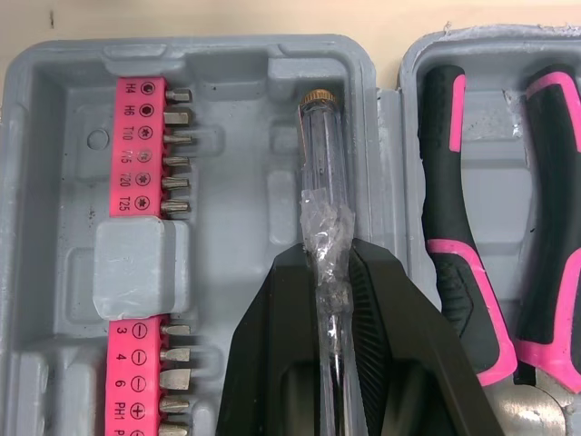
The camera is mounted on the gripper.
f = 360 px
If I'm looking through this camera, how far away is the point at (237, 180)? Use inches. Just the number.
4.7
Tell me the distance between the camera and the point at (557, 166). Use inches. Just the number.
4.5
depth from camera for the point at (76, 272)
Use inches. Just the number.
4.7
